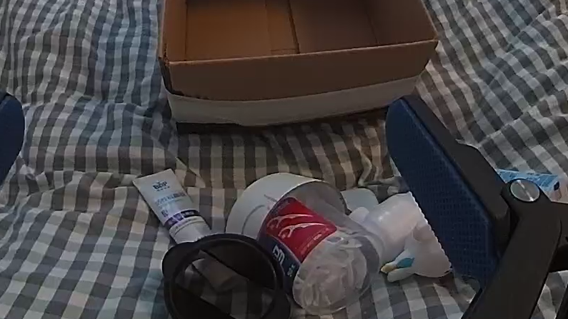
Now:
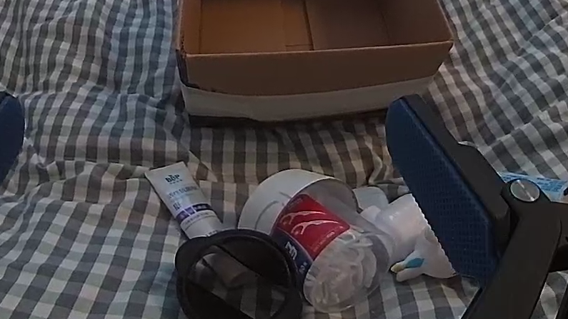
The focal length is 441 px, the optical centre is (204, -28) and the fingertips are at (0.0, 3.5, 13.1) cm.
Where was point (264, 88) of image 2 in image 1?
[250, 93]
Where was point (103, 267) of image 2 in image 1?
[92, 274]
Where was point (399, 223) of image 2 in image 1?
[388, 224]
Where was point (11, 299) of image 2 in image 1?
[1, 307]
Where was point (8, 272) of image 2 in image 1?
out of view
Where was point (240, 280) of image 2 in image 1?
[229, 284]
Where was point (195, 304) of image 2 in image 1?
[183, 309]
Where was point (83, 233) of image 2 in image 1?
[73, 242]
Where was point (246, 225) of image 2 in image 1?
[232, 230]
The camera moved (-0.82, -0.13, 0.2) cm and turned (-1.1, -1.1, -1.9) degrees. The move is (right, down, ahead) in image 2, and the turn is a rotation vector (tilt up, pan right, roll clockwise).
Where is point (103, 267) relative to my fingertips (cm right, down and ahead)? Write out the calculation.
Same point in image 1: (92, 274)
Lens distortion: too large to triangulate
Depth: about 21.0 cm
Right of the camera: about -5.9 cm
Down from the camera: about 17.2 cm
From the fingertips = (right, down, depth) - fingertips = (-5.9, 17.2, 21.0) - (0.0, 3.5, 13.1) = (-5.9, 13.7, 7.9) cm
Would the fingertips close on that exact spot? no
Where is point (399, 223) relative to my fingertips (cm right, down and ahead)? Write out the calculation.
Same point in image 1: (388, 224)
Lens distortion: too large to triangulate
Depth: about 23.3 cm
Right of the camera: about 12.8 cm
Down from the camera: about 16.4 cm
From the fingertips = (right, down, depth) - fingertips = (12.8, 16.4, 23.3) - (0.0, 3.5, 13.1) = (12.8, 12.9, 10.2) cm
Would the fingertips close on that exact spot? no
